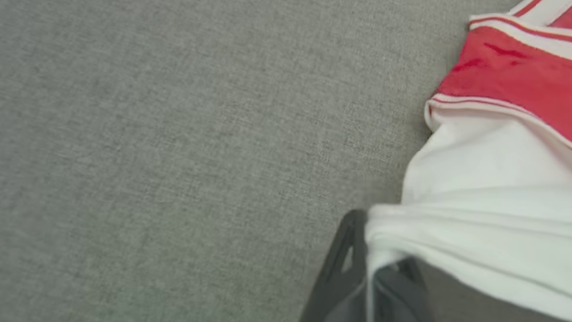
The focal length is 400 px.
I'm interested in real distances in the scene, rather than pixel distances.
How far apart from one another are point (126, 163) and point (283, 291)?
0.239 ft

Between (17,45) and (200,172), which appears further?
(17,45)

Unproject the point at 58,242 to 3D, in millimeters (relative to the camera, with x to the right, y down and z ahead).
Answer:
(-73, 27, 138)

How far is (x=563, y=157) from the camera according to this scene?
0.527 feet

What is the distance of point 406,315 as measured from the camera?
0.067 m

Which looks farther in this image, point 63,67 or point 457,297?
point 63,67

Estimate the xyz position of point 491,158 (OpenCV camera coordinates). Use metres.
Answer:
(0.086, -0.002, 0.152)

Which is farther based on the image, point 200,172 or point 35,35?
point 35,35

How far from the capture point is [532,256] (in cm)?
11.9

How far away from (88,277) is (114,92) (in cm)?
7.2

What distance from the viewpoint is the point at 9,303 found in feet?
0.424

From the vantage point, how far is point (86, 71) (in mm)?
171

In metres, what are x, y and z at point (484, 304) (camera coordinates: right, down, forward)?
(0.076, 0.055, 0.135)

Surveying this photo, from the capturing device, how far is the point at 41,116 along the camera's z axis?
0.159m

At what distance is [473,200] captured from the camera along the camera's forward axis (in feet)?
0.445

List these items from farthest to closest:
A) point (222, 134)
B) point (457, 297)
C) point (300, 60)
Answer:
1. point (300, 60)
2. point (222, 134)
3. point (457, 297)

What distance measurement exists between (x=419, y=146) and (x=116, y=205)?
119 mm

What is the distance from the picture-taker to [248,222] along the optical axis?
0.144 metres

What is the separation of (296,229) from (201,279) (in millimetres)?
37

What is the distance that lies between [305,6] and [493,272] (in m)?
0.152

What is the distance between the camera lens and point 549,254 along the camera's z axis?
0.121 meters

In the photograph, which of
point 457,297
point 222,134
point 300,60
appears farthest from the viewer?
point 300,60
